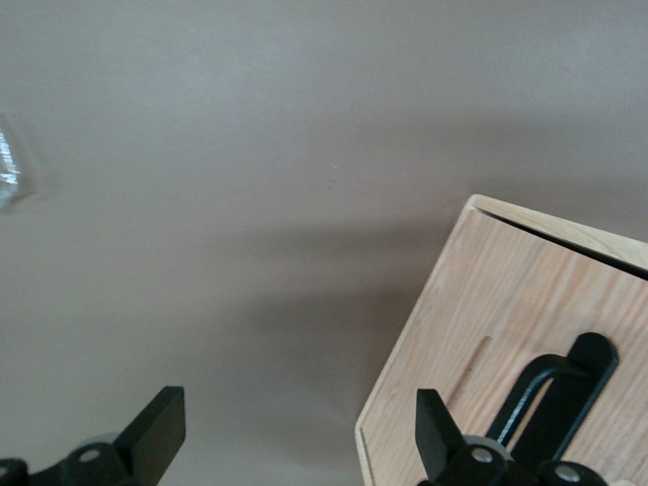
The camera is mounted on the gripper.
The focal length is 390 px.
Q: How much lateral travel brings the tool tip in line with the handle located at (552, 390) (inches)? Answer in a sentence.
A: The off-center distance of the handle located at (552, 390) from the gripper centerline is 5.6 in to the right.
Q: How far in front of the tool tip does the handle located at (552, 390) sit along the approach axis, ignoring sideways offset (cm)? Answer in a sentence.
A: Along the tool axis, the handle located at (552, 390) sits beyond the tool tip by 5.5 cm.
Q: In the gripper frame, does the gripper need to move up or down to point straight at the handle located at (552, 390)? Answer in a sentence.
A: For pointing at the handle located at (552, 390), the required vertical shift in the tool frame is down.
